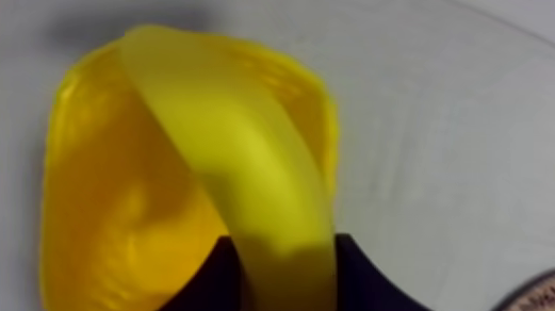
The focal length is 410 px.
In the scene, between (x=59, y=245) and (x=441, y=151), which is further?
(x=441, y=151)

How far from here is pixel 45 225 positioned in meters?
0.245

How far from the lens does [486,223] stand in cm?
36.5

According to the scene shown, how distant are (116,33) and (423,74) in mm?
297

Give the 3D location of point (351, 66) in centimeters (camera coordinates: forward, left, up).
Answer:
(37.1, -6.8, 8.2)

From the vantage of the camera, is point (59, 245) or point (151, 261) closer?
point (59, 245)

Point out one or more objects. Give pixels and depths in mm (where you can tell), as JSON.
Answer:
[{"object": "banana", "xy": [244, 181]}, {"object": "basket", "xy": [112, 224], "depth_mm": 322}]

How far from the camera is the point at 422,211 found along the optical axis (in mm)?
365

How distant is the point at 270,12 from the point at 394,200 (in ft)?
0.686

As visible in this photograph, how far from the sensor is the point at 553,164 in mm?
371

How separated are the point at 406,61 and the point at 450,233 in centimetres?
17.0

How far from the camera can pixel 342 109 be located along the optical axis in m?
0.368

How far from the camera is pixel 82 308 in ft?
0.872

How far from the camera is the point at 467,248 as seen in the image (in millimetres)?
363

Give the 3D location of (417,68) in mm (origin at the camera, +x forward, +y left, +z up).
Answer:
(373, -133, 84)

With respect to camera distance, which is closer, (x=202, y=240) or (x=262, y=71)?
(x=262, y=71)

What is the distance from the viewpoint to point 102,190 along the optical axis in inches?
12.29

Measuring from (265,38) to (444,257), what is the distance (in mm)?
266
